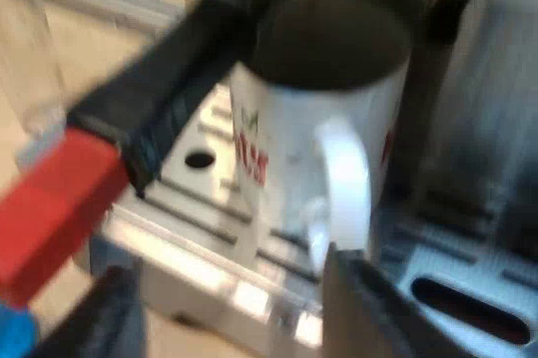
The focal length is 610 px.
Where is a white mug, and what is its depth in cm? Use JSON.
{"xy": [316, 96], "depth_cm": 25.2}
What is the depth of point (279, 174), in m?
0.29
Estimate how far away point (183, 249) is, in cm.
32.6
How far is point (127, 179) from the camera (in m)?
0.19
